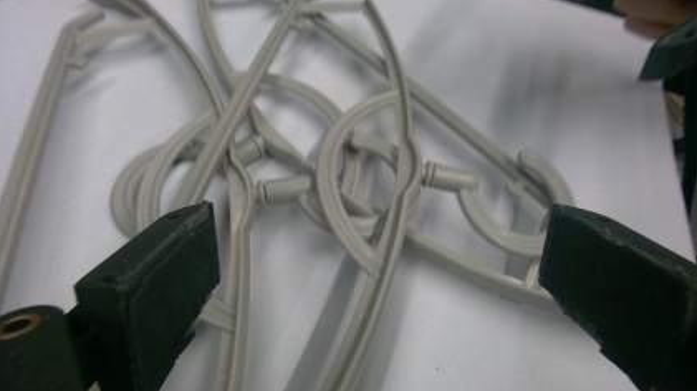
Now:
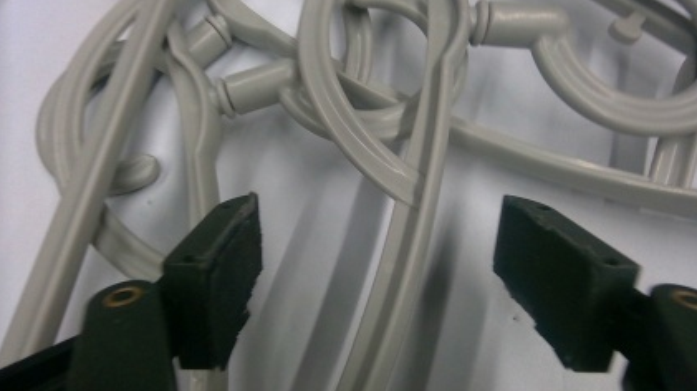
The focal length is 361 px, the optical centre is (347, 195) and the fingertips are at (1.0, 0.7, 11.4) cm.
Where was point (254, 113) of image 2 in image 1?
[279, 206]
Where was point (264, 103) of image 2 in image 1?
[287, 201]
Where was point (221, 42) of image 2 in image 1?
[257, 153]
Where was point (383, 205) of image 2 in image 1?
[357, 279]
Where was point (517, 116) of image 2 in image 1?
[449, 234]
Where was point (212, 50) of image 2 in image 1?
[251, 158]
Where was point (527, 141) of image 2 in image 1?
[453, 251]
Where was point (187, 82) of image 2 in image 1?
[237, 179]
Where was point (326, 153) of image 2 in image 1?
[321, 240]
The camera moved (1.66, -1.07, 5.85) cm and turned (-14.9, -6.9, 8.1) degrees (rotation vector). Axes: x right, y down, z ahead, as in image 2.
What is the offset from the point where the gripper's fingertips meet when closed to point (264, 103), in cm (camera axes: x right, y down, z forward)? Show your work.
Match in image 1: (287, 201)
Lens distortion: small
With the camera's turn undone = (287, 201) rotated by (14.9, 6.9, -8.1) degrees = (325, 112)
Shift in x = 325 - 264 = 61 px
Pixels from centre = 325 - 347 = -22 px
Depth = (focal length × move right - pixels from centre × move ahead) / shift = (361 × 1.66 - (-22) × 5.85) / 61 = (599.26 - (-128.7)) / 61 = 727.96 / 61 = 11.9 cm
Right of the camera = (x - centre x) × depth / focal length = (264 - 347) × 11.9 / 361 = -2.7 cm
Down from the camera = (y - centre y) × depth / focal length = (103 - 195) × 11.9 / 361 = -3.0 cm
Offset = (right, down, depth) - fingertips = (-2.7, -3.0, 11.9) - (1.0, 0.7, 11.4) = (-3.7, -3.7, 0.5) cm
Would closing now pinch that exact spot? no
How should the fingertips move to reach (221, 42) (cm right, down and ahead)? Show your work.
Match in image 1: (257, 153)
Lens distortion: small
With the camera's turn undone = (257, 153) rotated by (14.9, 6.9, -8.1) degrees = (286, 66)
Shift in x = 286 - 221 = 65 px
Pixels from centre = 286 - 347 = -61 px
Depth = (focal length × move right - pixels from centre × move ahead) / shift = (361 × 1.66 - (-61) × 5.85) / 65 = (599.26 - (-356.85)) / 65 = 956.11 / 65 = 14.7 cm
Right of the camera = (x - centre x) × depth / focal length = (221 - 347) × 14.7 / 361 = -5.1 cm
Down from the camera = (y - centre y) × depth / focal length = (42 - 195) × 14.7 / 361 = -6.2 cm
Offset = (right, down, depth) - fingertips = (-5.1, -6.2, 14.7) - (1.0, 0.7, 11.4) = (-6.1, -6.9, 3.3) cm
Would closing now pinch that exact spot? no
